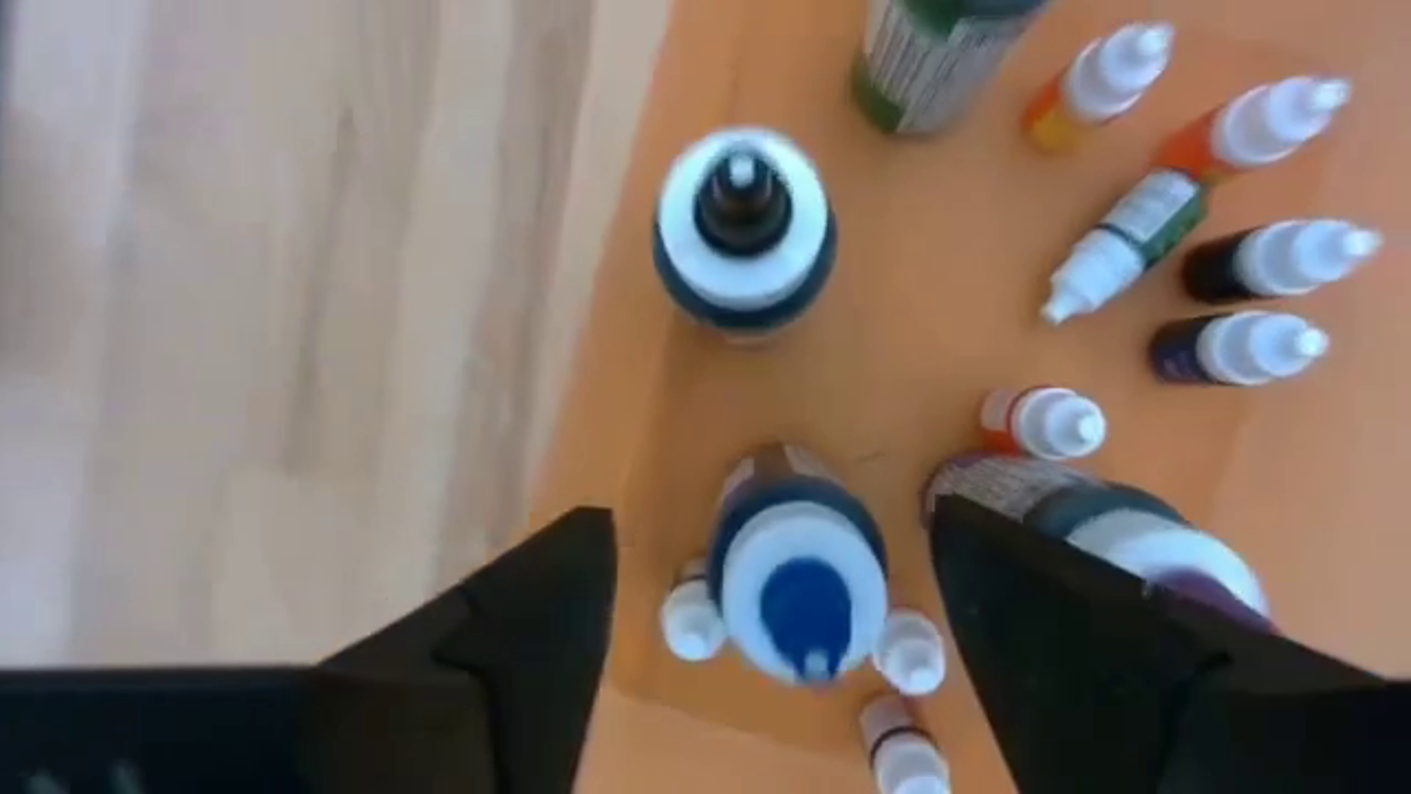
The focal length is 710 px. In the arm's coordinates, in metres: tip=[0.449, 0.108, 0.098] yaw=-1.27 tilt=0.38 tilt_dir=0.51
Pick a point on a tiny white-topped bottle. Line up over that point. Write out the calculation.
Tiny white-topped bottle: at (1046, 422)
Where the gripper would land: (778, 522)
Error right in the picture: about 0.062 m
Error up in the picture: about 0.015 m
Picture right, in the arm's axes = (cos(yaw), sin(yaw)) = (cos(-1.27), sin(-1.27)) = (0.296, -0.955)
Picture up, in the arm's axes = (-sin(yaw), cos(yaw)) = (0.955, 0.296)
Move = error right * picture right + error up * picture up = 0.062 * (0.296, -0.955) + 0.015 * (0.955, 0.296) = (0.033, -0.055) m
Goal = tip + move = (0.449, 0.108) + (0.033, -0.055) = (0.482, 0.053) m
Length of the move = sqrt(0.033^2 + (-0.055)^2) = 0.064 m
Lined up to begin with (within 0.02 m)? 0.064 >= 0.02, so no
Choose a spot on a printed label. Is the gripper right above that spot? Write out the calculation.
Printed label: at (1006, 484)
Where the gripper would land: (778, 522)
Error right in the picture: about 0.049 m
Error up in the picture: about 0.002 m
Picture right, in the arm's axes = (cos(yaw), sin(yaw)) = (cos(-1.27), sin(-1.27)) = (0.296, -0.955)
Picture up, in the arm's axes = (-sin(yaw), cos(yaw)) = (0.955, 0.296)
Move = error right * picture right + error up * picture up = 0.049 * (0.296, -0.955) + 0.002 * (0.955, 0.296) = (0.016, -0.046) m
Goal = tip + move = (0.449, 0.108) + (0.016, -0.046) = (0.465, 0.062) m
Length of the move = sqrt(0.016^2 + (-0.046)^2) = 0.049 m
Lined up (within 0.02 m)? 0.049 >= 0.02, so no
